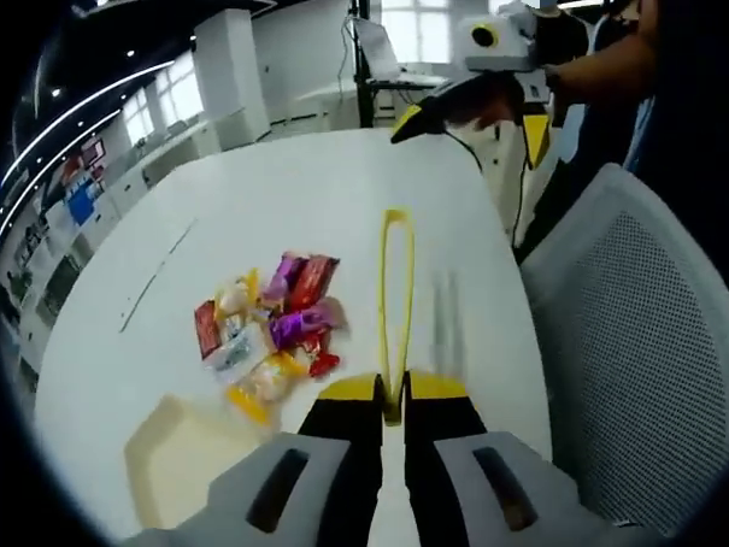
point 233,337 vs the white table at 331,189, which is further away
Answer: white table at 331,189
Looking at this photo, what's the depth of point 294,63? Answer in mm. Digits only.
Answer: 3193
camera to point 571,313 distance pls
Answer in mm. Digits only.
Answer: 176
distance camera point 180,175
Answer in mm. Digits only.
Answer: 763
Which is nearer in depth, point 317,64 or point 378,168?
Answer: point 378,168
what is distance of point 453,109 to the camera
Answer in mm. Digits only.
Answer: 219
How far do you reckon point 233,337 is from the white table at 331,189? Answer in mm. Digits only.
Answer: 311
